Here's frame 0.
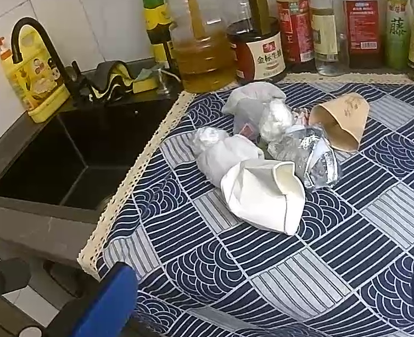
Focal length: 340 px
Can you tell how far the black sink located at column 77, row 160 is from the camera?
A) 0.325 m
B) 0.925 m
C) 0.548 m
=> B
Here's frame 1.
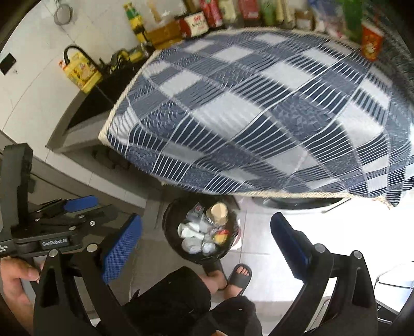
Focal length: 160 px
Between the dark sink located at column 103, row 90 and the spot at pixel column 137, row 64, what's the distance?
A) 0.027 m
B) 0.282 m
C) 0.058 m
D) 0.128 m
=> B
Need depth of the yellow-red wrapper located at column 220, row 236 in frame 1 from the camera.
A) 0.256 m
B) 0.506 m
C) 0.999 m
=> B
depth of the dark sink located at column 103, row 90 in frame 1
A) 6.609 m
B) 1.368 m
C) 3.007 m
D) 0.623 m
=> D
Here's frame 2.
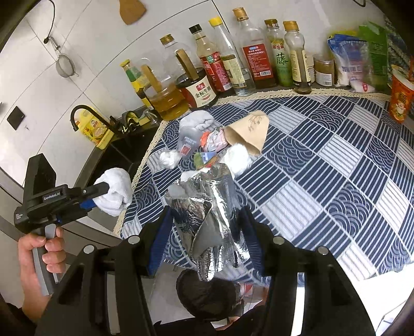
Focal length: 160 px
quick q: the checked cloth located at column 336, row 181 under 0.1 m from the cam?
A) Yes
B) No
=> B
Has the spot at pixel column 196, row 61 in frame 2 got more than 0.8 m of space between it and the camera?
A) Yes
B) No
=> B
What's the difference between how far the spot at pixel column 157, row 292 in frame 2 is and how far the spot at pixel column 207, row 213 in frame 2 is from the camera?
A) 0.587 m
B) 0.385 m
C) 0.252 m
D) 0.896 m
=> D
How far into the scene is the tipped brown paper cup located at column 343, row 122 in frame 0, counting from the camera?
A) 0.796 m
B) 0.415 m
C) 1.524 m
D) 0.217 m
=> B
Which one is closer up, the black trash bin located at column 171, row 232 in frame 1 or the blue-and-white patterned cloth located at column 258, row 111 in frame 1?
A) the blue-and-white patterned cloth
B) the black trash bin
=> A
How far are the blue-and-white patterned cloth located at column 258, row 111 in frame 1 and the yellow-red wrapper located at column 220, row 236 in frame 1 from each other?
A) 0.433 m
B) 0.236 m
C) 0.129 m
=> A
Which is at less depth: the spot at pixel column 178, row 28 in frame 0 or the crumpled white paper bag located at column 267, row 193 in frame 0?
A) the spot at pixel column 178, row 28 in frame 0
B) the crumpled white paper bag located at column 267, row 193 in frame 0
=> B
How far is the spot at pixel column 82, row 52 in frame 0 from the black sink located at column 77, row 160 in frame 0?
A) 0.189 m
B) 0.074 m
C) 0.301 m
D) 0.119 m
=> C
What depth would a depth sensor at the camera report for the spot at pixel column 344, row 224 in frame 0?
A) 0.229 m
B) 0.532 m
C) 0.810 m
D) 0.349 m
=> D
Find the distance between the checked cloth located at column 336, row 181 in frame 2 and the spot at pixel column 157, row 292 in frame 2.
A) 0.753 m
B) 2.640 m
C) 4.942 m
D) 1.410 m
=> D
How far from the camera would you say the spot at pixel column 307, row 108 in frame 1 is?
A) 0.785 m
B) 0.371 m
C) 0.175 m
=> C
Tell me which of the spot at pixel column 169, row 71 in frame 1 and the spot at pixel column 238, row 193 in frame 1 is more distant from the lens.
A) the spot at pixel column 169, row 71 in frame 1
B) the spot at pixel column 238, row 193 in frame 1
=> B
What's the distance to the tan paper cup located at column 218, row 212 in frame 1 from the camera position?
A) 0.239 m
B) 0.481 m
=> B
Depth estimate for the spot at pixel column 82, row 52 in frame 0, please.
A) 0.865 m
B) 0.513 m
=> A
